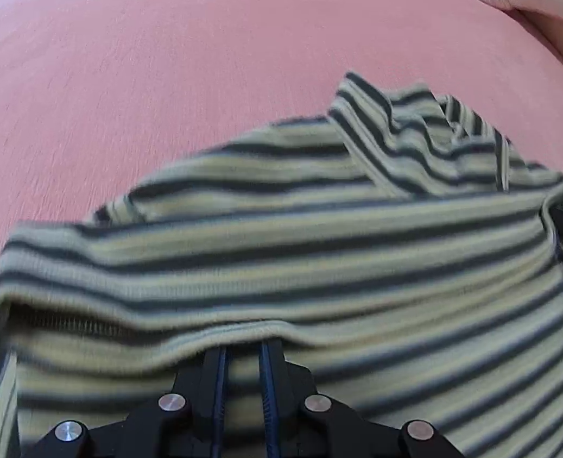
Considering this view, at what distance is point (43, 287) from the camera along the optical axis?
9.5 centimetres

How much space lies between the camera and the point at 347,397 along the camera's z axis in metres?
0.115

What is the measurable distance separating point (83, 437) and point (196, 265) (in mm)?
79

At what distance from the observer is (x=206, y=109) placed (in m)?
0.180

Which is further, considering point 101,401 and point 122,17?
point 122,17

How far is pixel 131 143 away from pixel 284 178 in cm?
8.4

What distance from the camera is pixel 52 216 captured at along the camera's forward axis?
13.8 centimetres

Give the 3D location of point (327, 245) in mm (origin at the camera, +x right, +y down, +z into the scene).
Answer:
(19, 7, 140)

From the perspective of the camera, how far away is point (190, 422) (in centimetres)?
6.8

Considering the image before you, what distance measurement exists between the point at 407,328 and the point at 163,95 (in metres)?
0.180

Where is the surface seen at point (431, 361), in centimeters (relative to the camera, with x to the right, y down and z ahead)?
(6.7, 5.5, 12.8)

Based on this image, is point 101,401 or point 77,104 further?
point 77,104

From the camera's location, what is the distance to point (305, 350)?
0.120m

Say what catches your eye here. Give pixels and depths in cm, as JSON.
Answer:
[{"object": "striped shirt", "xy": [348, 256], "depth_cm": 13.9}, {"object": "pink bed", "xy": [185, 23], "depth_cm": 22.2}]

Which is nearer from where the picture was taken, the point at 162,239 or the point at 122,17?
the point at 162,239

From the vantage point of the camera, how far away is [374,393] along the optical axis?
0.118 metres

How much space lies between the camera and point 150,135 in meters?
0.167

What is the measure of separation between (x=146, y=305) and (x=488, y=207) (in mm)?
186
